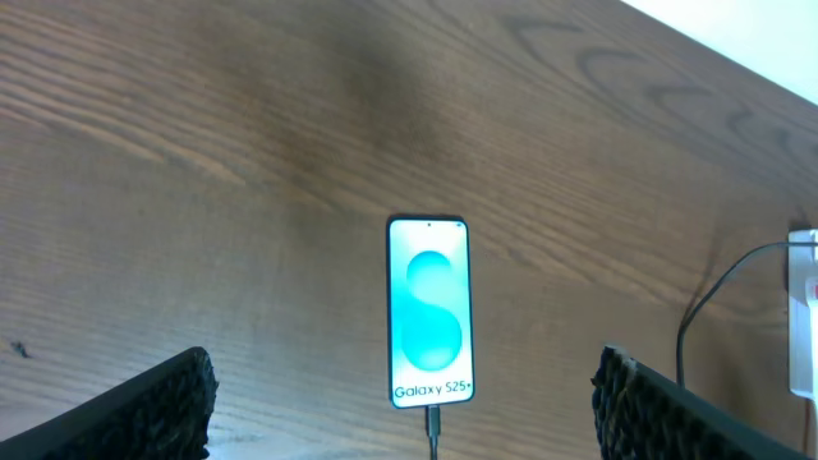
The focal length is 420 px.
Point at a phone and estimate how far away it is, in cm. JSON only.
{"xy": [427, 238], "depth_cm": 36.5}
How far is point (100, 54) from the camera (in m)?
0.309
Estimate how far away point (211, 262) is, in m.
0.313
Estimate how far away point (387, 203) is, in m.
0.365
